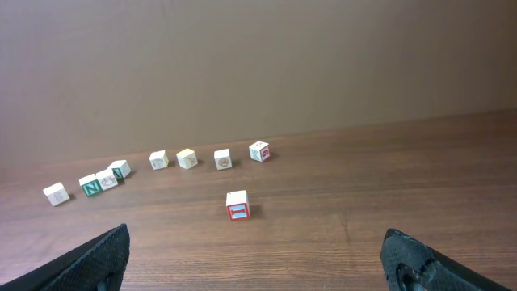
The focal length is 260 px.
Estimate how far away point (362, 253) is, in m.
0.30
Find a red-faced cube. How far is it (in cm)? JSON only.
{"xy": [259, 149], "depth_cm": 51.8}
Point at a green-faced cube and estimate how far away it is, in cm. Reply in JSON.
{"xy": [90, 185], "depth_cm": 51.0}
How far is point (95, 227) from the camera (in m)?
0.42
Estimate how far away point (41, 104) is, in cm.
63.4
